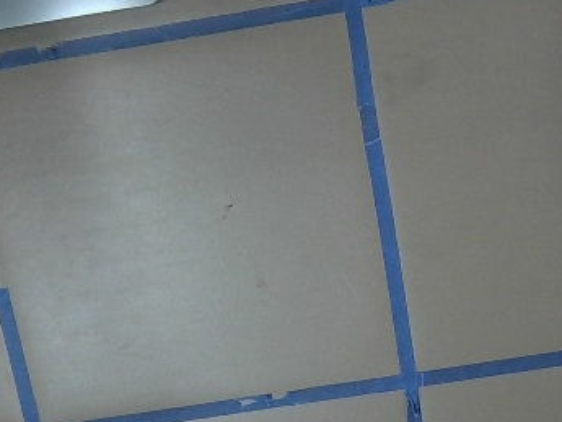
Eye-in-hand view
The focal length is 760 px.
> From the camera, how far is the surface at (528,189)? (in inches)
around 18 in
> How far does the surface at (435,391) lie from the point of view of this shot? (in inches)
around 19 in
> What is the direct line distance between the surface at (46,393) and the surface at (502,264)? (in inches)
around 12 in
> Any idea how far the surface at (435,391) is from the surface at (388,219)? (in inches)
around 5 in
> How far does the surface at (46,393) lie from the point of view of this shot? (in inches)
around 20 in
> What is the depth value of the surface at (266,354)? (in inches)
around 19 in
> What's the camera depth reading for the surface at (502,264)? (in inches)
around 18 in
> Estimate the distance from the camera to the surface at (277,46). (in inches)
around 18 in
